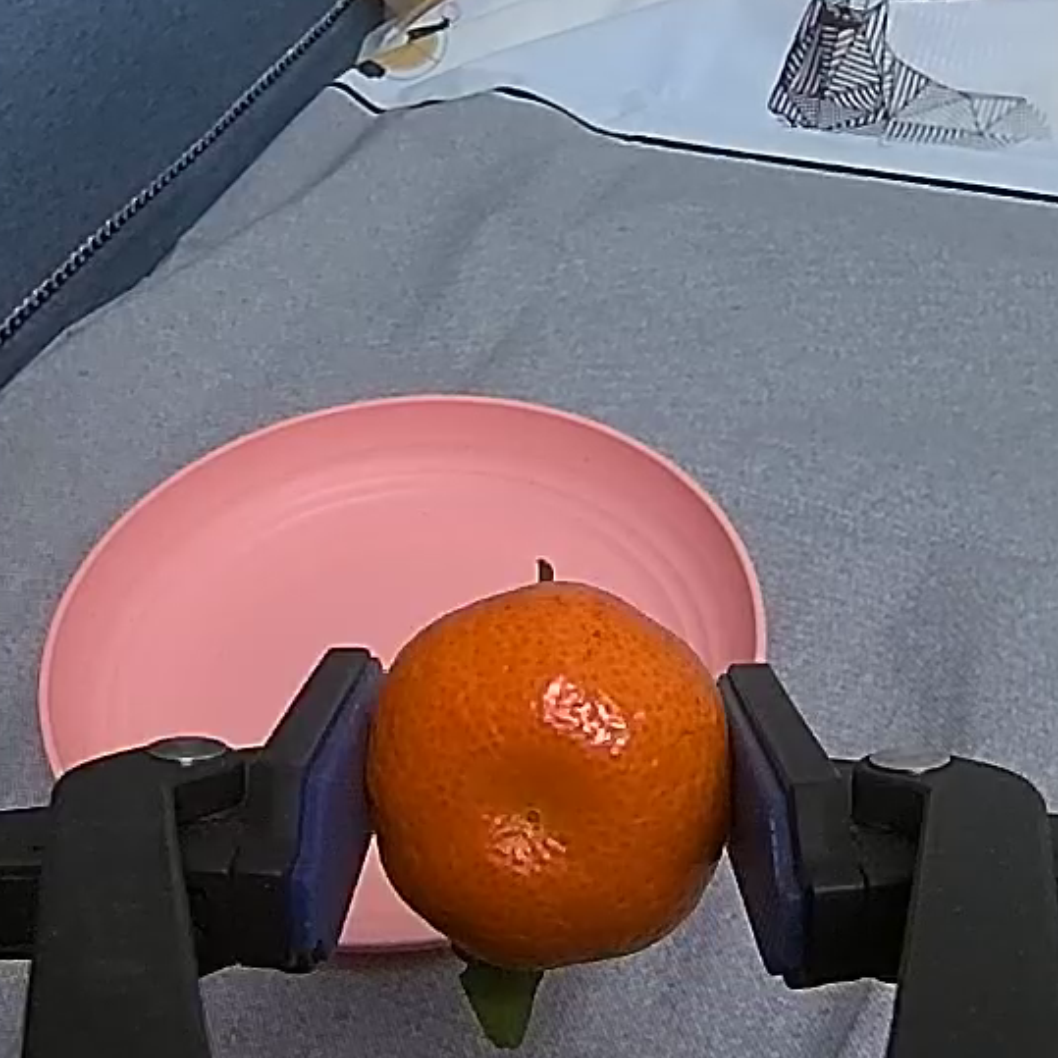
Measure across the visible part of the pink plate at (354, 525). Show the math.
Physical size ≈ 19.1 cm
Edge pixels: (53, 613), (719, 509)
Size in pixels = sqrt((719 - 53)^2 + (613 - 509)^2) = 674 px
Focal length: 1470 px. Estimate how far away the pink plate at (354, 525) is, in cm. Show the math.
Depth = focal length * physical size / size in pixels = 1470 * 19.1 / 674 = 41.7 cm
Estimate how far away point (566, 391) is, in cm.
49.9
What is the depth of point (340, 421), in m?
0.458
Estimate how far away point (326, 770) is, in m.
0.110
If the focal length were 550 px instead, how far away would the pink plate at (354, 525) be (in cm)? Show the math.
Depth = focal length * physical size / size in pixels = 550 * 19.1 / 674 = 15.6 cm
